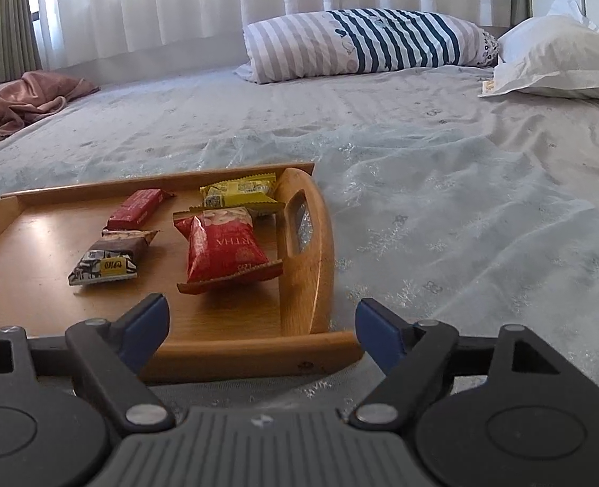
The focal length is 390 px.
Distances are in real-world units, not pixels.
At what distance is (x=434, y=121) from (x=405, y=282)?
44.7 centimetres

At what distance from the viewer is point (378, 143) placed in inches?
17.64

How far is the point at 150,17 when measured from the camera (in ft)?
4.437

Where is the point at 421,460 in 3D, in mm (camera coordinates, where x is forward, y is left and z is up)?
(48, -18, -31)

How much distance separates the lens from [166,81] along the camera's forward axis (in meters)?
1.326

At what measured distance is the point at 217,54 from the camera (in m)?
1.467

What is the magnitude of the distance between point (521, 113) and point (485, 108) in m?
0.077

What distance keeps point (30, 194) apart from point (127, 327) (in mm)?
381

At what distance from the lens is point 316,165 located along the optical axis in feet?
1.342

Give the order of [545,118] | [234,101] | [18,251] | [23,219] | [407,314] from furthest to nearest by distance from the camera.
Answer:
[234,101] > [545,118] > [23,219] > [18,251] > [407,314]

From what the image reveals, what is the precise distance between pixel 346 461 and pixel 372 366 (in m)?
0.146

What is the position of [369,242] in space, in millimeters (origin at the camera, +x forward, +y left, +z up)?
(283, -51, 0)

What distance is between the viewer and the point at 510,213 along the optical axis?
0.985ft

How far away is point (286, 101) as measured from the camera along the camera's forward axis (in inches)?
31.61

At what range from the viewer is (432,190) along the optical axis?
0.349 metres

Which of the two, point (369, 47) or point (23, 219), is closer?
point (23, 219)

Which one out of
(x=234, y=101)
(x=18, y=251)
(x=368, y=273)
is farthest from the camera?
(x=234, y=101)

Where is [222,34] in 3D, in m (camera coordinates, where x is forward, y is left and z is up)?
(1.426, 0.303, 0.846)

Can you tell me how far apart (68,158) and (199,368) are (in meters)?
0.548

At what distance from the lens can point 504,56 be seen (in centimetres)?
111.0

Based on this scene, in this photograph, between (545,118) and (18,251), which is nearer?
(18,251)

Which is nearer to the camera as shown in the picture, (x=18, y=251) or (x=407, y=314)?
(x=407, y=314)

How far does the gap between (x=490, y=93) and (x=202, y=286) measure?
79.6 centimetres
